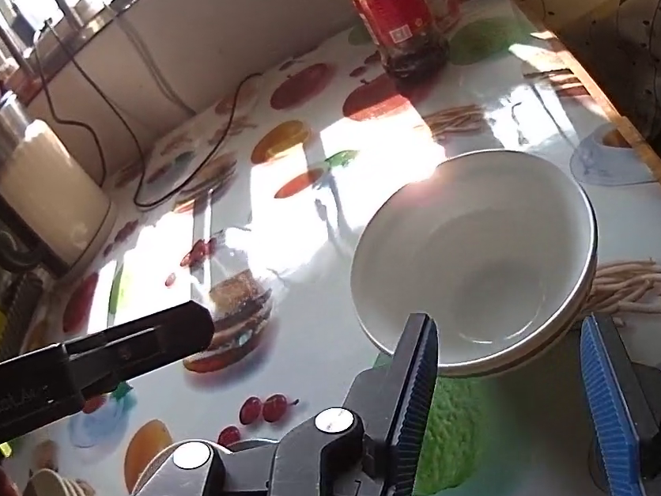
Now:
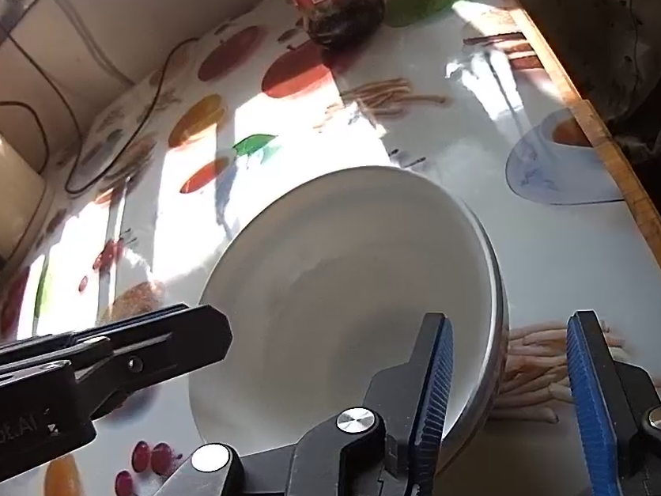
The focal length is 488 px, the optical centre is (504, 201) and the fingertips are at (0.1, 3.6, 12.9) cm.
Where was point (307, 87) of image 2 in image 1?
[388, 112]
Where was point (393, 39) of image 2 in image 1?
[459, 74]
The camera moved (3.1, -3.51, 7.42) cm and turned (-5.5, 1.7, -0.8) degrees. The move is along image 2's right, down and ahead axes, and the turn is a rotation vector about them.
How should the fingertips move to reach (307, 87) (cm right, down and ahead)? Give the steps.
Same point in image 1: (388, 112)
Lens distortion: too large to triangulate
Depth by eye ≈ 32.3 cm
Right of the camera ≈ -14.1 cm
Down from the camera ≈ -8.2 cm
Offset = (right, down, depth) - fingertips = (-14.1, -8.2, 32.3) - (0.1, 3.6, 12.9) = (-14.2, -11.8, 19.4) cm
Between the fingers? no
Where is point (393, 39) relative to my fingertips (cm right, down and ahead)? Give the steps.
Same point in image 1: (459, 74)
Lens distortion: too large to triangulate
Depth by eye ≈ 32.6 cm
Right of the camera ≈ -7.9 cm
Down from the camera ≈ -11.5 cm
Offset = (right, down, depth) - fingertips = (-7.9, -11.5, 32.6) - (0.1, 3.6, 12.9) = (-8.0, -15.1, 19.7) cm
Between the fingers? no
